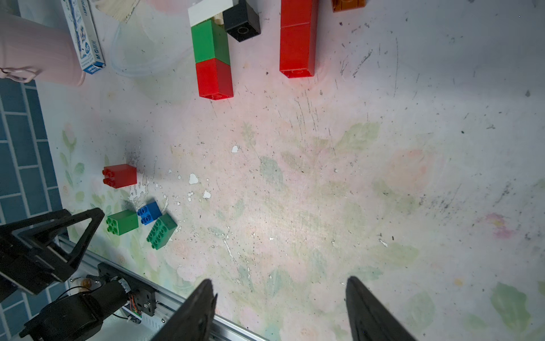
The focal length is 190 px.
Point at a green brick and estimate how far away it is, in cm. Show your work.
Pixel: (211, 45)
Endpoints: (193, 44), (227, 41)
Apparent size = √((227 − 193)² + (44 − 41)²) = 34 px
Physical size ≈ 4.4 cm
Depth = focal length × physical size ÷ apparent size = 190 × 4.4 ÷ 34 = 24.6 cm
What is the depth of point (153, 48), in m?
0.309
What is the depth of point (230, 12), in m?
0.219
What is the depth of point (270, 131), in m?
0.261
